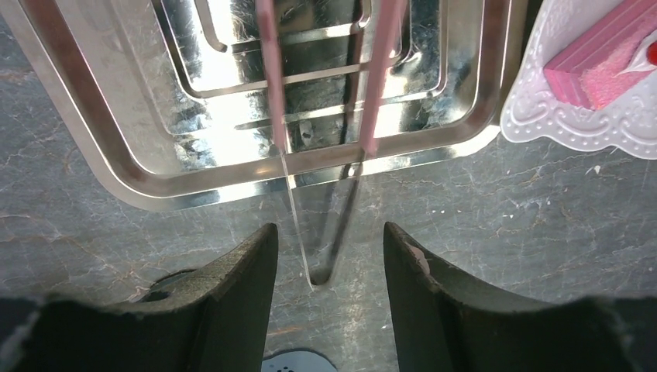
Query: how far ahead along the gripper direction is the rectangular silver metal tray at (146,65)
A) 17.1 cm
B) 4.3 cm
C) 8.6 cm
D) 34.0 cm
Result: C) 8.6 cm
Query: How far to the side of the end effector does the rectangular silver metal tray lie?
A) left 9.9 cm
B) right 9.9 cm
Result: A) left 9.9 cm
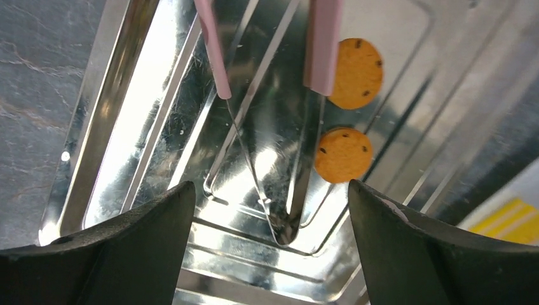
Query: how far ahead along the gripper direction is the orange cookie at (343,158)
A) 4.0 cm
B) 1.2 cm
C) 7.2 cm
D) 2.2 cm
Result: A) 4.0 cm
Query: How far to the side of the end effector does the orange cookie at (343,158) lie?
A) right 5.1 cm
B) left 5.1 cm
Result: A) right 5.1 cm
